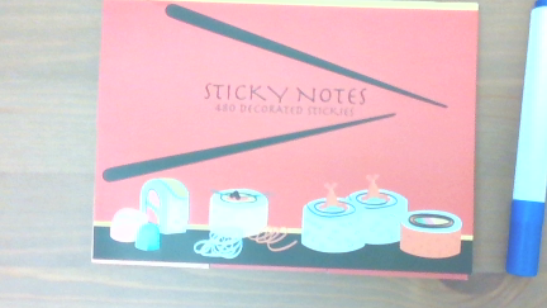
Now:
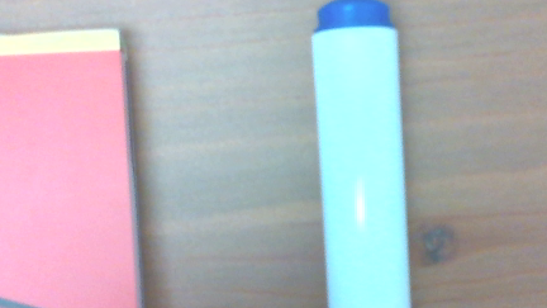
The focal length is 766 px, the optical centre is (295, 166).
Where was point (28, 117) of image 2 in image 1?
[441, 32]
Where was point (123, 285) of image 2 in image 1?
[469, 98]
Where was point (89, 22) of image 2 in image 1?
[461, 1]
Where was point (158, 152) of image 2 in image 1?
[482, 53]
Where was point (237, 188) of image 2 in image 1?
[511, 69]
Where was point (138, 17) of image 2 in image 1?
[480, 0]
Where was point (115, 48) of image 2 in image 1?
[475, 10]
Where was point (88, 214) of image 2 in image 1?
[459, 70]
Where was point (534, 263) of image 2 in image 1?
out of view
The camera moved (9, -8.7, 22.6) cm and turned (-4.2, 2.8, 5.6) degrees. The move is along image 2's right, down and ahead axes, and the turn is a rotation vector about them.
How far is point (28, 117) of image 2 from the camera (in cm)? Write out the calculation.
In image 1: (441, 32)
Lens distortion: small
Corrected for the turn = (441, 32) rotated by (4.2, -2.8, -5.6) degrees = (388, -37)
Disparity in x = 388 - 28 = 360 px
Pixels from centre = 388 - 295 = 93 px
Depth = (focal length * move right - pixels from centre * move ahead) / disparity = (766 * 9 - 93 * 22.6) / 360 = (6894 - 2101.8) / 360 = 4792.2 / 360 = 13.3 cm
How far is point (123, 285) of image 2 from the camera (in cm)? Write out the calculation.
In image 1: (469, 98)
Lens distortion: small
Corrected for the turn = (469, 98) rotated by (4.2, -2.8, -5.6) degrees = (421, 27)
Disparity in x = 421 - 123 = 298 px
Pixels from centre = 421 - 295 = 126 px
Depth = (focal length * move right - pixels from centre * move ahead) / disparity = (766 * 9 - 126 * 22.6) / 298 = (6894 - 2847.6) / 298 = 4046.4 / 298 = 13.6 cm
